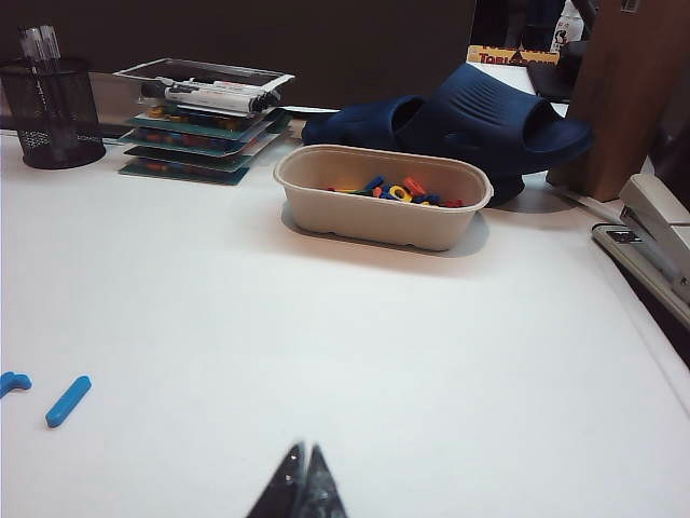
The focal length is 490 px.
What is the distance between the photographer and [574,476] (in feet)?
0.811

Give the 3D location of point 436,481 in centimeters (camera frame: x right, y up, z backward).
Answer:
(4.1, -10.9, -24.0)

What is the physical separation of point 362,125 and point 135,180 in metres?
0.248

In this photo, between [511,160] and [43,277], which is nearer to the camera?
[43,277]

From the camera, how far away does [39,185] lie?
1.609ft

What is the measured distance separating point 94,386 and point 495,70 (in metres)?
1.026

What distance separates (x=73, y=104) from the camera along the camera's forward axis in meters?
0.516

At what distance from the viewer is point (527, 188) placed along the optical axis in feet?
1.814

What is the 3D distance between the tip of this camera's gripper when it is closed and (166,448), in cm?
18.4

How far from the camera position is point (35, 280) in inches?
14.16

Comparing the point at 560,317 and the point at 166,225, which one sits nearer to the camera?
the point at 560,317

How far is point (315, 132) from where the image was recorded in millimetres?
585

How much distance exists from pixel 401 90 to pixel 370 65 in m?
0.054

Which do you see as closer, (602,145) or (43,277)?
(43,277)

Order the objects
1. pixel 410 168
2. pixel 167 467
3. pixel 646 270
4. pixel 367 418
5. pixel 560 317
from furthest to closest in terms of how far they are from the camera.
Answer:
1. pixel 410 168
2. pixel 646 270
3. pixel 560 317
4. pixel 367 418
5. pixel 167 467

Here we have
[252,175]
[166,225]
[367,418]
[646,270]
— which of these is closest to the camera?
[367,418]

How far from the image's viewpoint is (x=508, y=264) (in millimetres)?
414

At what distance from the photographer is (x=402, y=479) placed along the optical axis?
0.240 metres

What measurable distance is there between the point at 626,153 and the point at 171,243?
453 millimetres

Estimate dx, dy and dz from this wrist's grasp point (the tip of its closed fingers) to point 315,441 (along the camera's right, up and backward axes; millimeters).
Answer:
(-10, -59, -160)

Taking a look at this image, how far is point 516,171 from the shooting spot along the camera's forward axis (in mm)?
470

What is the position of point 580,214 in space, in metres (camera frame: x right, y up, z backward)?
(0.235, 0.044, -0.504)

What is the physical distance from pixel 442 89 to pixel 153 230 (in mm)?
302

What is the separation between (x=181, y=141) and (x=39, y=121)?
0.143m

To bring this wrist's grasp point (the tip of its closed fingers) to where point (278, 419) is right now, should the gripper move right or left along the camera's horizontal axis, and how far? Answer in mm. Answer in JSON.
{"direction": "left", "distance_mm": 30}

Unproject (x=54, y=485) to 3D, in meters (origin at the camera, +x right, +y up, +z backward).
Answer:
(-0.138, -0.105, -0.227)

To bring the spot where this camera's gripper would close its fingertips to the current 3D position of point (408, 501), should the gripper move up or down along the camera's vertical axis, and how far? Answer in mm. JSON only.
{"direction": "down", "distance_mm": 77}
